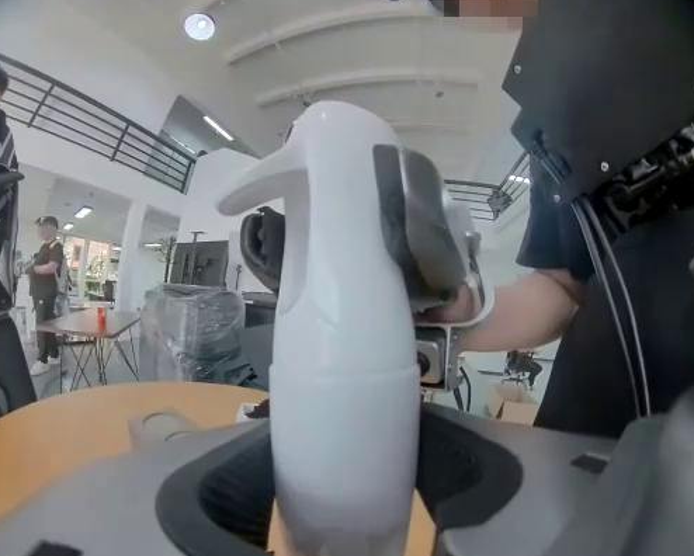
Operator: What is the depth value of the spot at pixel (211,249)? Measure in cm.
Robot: Approximately 331.0 cm.
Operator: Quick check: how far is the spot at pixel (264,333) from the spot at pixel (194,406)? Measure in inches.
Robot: Approximately 26.1 in.
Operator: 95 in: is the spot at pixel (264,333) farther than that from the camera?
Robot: No.
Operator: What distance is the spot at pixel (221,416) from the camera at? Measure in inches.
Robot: Approximately 23.6 in.
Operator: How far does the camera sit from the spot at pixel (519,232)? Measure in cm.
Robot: Approximately 369.2 cm.
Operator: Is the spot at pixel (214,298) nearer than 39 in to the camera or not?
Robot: No.
